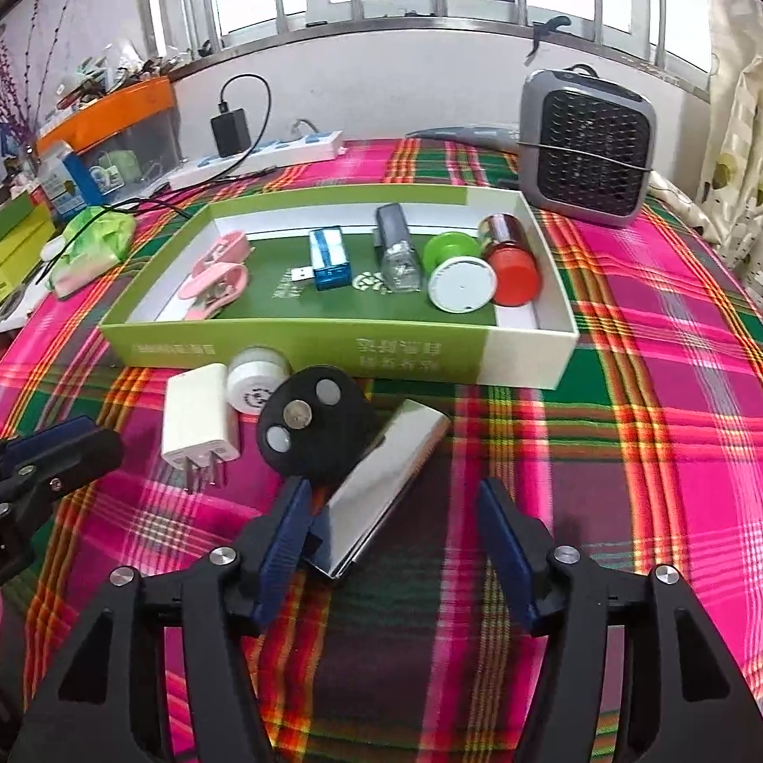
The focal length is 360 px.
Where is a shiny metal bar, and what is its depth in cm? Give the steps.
Position in the image: (387, 487)
Endpoints: (351, 472), (394, 501)
Apparent size = √((394 − 351)² + (501 − 472)²) = 52 px
Actual size ≈ 1.8 cm
Distance = focal length × actual size / apparent size = 360 × 1.8 / 52 = 12.5 cm
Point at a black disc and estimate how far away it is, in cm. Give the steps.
Position in the image: (313, 428)
Endpoints: (279, 474), (352, 379)
Apparent size = √((352 − 279)² + (474 − 379)²) = 120 px
Actual size ≈ 4.4 cm
Distance = focal length × actual size / apparent size = 360 × 4.4 / 120 = 13.2 cm
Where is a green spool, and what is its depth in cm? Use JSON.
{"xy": [455, 270], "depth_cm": 16.1}
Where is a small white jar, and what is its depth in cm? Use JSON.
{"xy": [255, 378], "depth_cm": 13.4}
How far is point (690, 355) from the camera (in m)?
0.160
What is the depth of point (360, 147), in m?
0.408
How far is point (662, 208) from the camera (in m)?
0.308
